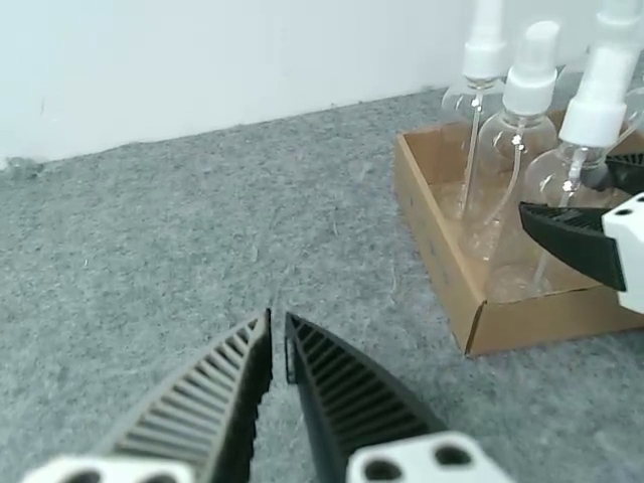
How far is it from the spot at (325,215) over to the spot at (273,430)?
A) 0.174 meters
B) 0.271 meters
=> A)
If I'm looking through this camera, how far away is the spot at (493,340)?
A) 1.110 meters
B) 0.540 meters
C) 0.128 meters
D) 0.263 meters
=> D)
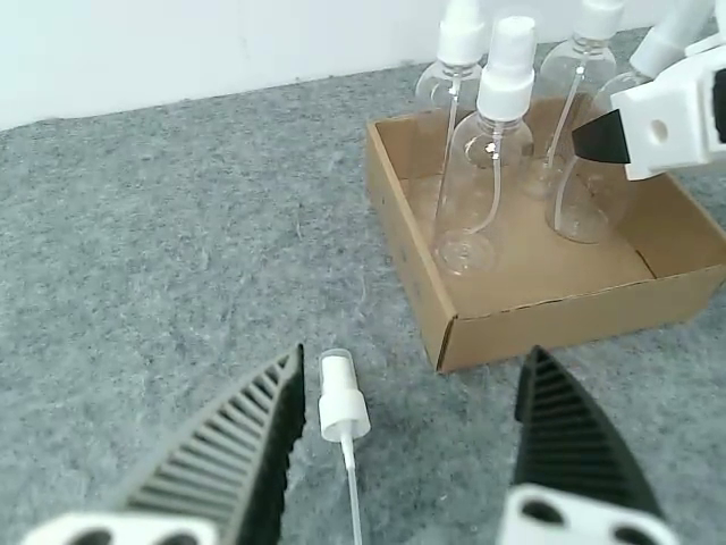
How far is it from the spot at (28,268) over to the spot at (458,525)?
A) 0.158 meters
B) 0.226 meters
C) 0.324 meters
=> C)
If I'm looking through this camera, how far away is the spot at (28,268)?
A) 0.356 meters
B) 0.579 meters
C) 0.943 meters
=> A)
